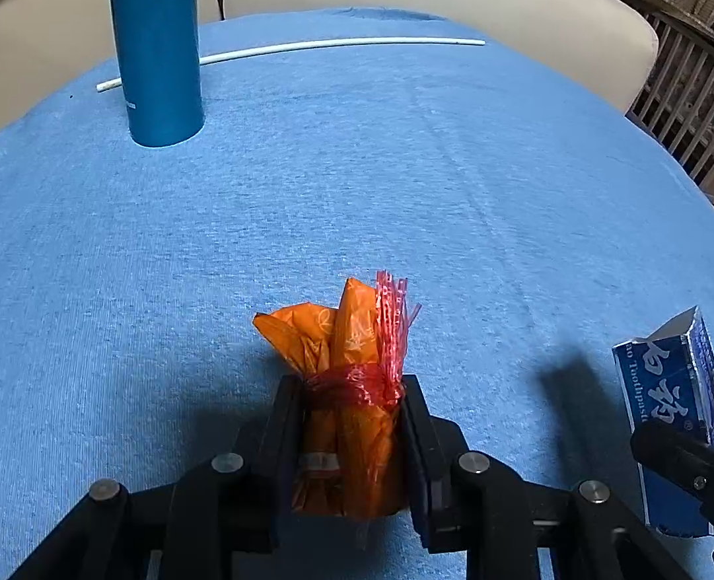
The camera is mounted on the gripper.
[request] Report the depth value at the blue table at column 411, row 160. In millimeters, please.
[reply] About 294mm.
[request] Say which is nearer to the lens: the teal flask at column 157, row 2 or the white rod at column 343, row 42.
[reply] The teal flask.
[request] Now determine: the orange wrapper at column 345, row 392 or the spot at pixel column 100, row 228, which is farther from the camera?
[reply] The spot at pixel column 100, row 228.
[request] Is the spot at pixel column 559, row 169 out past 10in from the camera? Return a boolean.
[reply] True
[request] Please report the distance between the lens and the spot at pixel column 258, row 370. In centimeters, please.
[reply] About 18.0cm.
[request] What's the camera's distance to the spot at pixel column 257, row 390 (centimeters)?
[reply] About 17.4cm.
